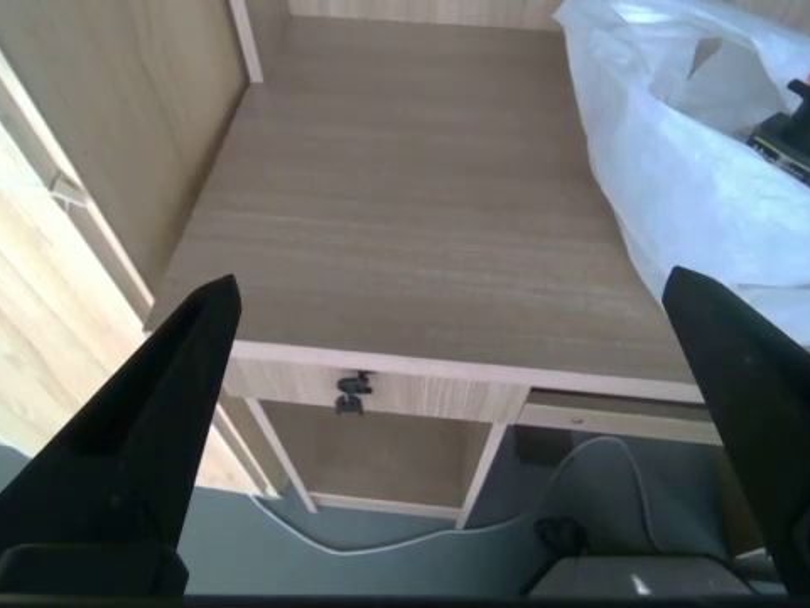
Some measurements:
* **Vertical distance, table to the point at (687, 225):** 10.6cm
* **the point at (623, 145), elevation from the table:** 12.8cm
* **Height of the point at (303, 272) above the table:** 0.0cm
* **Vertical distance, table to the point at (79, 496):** 29.8cm
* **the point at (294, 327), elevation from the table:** 0.0cm
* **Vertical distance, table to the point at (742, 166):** 14.8cm
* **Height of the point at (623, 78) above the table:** 16.1cm
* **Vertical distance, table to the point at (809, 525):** 28.9cm
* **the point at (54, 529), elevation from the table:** 30.0cm
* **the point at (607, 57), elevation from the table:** 16.0cm
